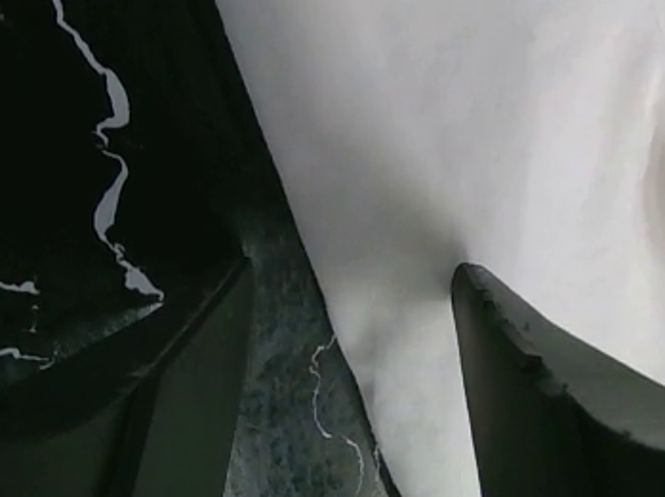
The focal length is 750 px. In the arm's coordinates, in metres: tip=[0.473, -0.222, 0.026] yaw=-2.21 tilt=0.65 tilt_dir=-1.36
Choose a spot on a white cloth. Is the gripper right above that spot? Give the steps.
White cloth: pixel (498, 8)
Going straight down, the gripper lands at: (325, 257)
Error right in the image ≈ 0.036 m
Error up in the image ≈ 0.050 m
Image right, in the arm's axes = (cos(yaw), sin(yaw)) = (cos(-2.21), sin(-2.21)) = (-0.597, -0.803)
Image up, in the arm's axes = (-sin(yaw), cos(yaw)) = (0.803, -0.597)
Move = error right × image right + error up × image up = 0.036 × (-0.597, -0.803) + 0.050 × (0.803, -0.597) = (0.019, -0.059) m
Goal = tip + move = (0.473, -0.222) + (0.019, -0.059) = (0.492, -0.281) m
Length of the move = √(0.019² + (-0.059)²) = 0.062 m
Lined up (within 0.02 m)? 0.062 ≥ 0.02, so no
